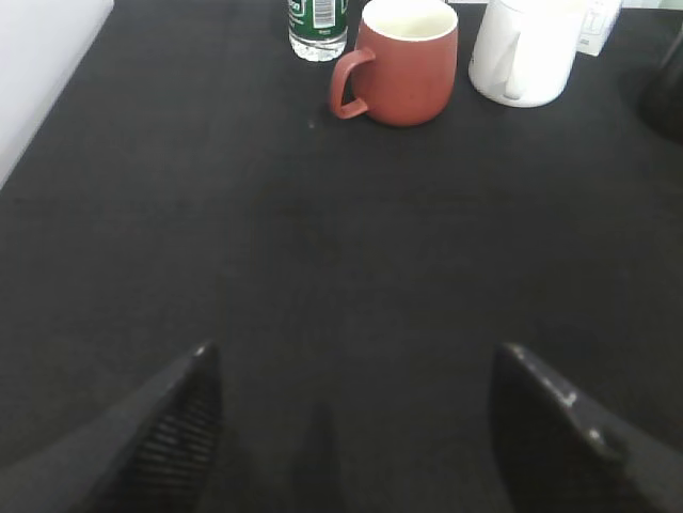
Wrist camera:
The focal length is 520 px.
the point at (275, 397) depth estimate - 296 mm
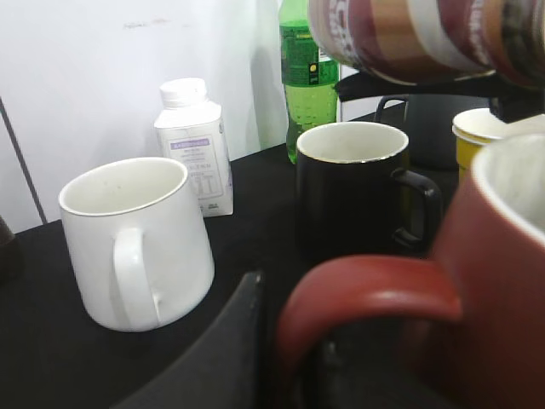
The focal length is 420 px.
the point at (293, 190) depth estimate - 416 mm
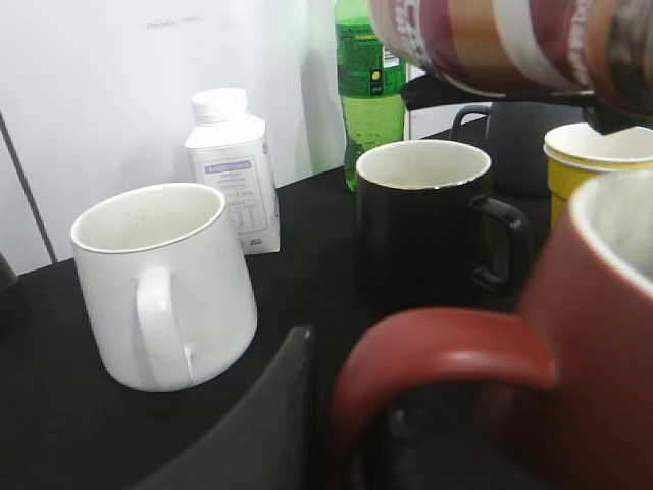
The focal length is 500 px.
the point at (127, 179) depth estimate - 419 mm
